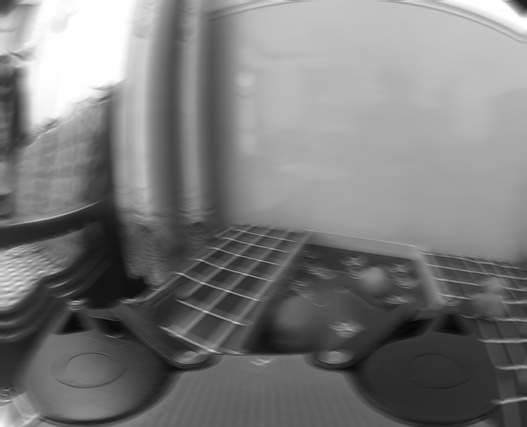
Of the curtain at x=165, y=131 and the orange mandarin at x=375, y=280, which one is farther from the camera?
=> curtain
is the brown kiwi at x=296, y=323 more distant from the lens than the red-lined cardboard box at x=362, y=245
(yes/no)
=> No.
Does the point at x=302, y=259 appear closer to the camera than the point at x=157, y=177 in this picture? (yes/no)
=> Yes.
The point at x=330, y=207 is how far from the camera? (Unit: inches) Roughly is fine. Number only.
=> 20
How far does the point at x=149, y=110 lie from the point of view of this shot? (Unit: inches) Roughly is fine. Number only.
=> 17
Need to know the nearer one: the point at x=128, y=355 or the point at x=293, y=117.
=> point at x=128, y=355
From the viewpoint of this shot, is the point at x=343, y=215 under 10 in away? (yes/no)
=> No.
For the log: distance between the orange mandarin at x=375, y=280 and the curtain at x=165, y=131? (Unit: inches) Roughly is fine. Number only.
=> 19
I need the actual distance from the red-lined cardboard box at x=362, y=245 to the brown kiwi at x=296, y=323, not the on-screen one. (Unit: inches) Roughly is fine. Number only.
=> 7
